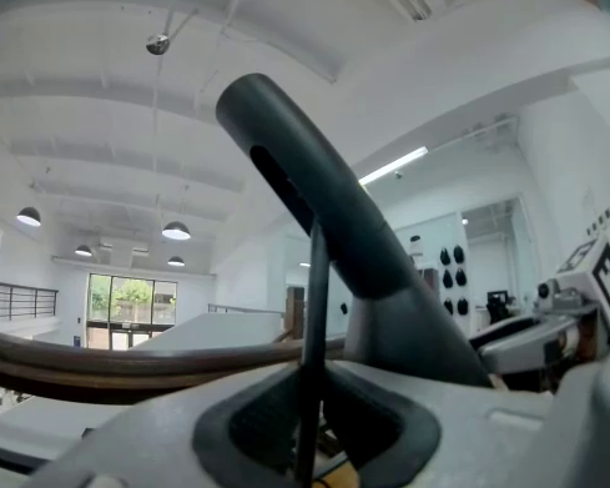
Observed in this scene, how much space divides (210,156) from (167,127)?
36.70 inches

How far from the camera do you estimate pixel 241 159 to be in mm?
3433

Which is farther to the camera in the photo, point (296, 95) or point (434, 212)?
point (434, 212)

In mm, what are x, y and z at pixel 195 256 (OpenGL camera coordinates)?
(-3867, -363, -6065)

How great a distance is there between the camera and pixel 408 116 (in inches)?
43.98

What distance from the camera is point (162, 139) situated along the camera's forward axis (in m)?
2.619

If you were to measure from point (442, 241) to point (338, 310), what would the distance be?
2361mm

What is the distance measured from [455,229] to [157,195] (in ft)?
19.106

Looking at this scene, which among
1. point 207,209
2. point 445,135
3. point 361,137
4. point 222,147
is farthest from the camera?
point 207,209

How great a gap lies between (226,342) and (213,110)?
122.85 inches

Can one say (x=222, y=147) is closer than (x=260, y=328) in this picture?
No

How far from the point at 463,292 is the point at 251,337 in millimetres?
2800

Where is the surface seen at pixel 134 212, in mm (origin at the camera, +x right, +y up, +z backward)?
(-4650, 1005, -4126)

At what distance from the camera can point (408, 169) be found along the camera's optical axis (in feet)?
10.136

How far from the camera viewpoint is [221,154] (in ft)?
10.648

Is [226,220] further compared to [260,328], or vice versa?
[226,220]

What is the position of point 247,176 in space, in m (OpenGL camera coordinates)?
(-1.235, 1.489, -3.963)

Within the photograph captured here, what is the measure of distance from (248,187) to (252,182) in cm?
20.7

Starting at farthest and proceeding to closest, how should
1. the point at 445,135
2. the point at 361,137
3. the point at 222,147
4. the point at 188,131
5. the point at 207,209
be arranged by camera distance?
the point at 207,209
the point at 222,147
the point at 188,131
the point at 361,137
the point at 445,135

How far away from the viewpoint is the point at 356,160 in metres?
1.471

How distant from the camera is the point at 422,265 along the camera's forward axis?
8.815 feet

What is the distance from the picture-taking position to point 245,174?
3.856m

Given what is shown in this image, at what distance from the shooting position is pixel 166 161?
3.113m
